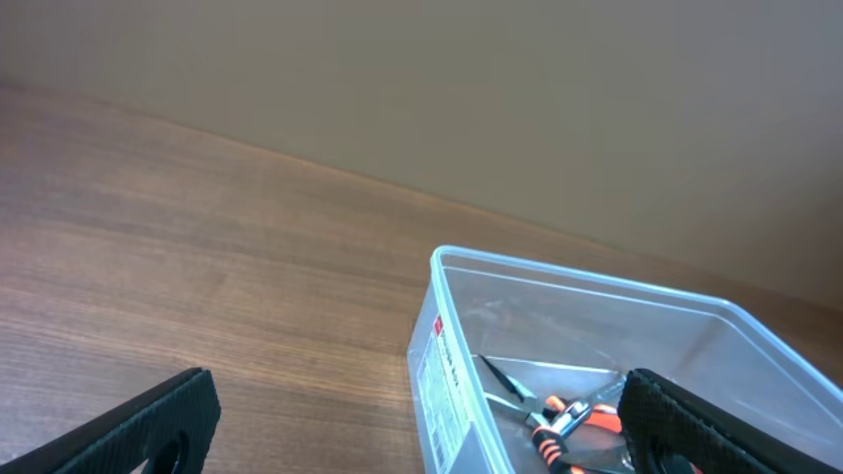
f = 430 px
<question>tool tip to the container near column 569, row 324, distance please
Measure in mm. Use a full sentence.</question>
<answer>Right now, the container near column 569, row 324 is 309 mm from the gripper tips.</answer>
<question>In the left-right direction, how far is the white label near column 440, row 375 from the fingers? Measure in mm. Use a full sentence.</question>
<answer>To line the gripper up with the white label near column 440, row 375, it needs to move 11 mm to the right.</answer>
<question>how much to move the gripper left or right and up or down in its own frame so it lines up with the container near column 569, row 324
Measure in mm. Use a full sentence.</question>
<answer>The sideways and vertical offset from the gripper's axis to the container near column 569, row 324 is 129 mm to the right and 159 mm down.</answer>
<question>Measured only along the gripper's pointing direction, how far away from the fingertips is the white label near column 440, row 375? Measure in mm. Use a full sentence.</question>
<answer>The white label near column 440, row 375 lies ahead of the gripper tips, along the gripper axis, by 123 mm.</answer>
